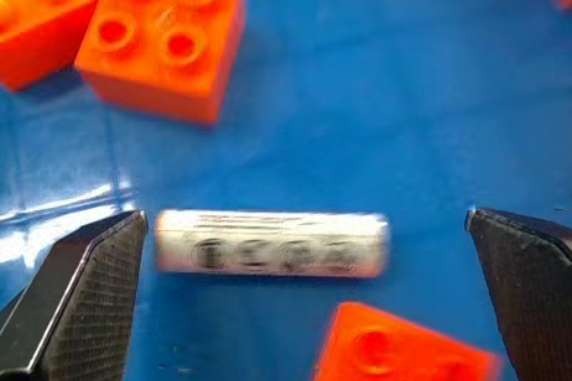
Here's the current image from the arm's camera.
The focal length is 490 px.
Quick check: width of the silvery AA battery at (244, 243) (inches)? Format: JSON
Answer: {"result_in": 0.5}
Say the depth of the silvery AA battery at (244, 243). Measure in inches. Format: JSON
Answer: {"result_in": 4.1}
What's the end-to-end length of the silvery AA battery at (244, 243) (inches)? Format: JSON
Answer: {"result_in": 2.0}
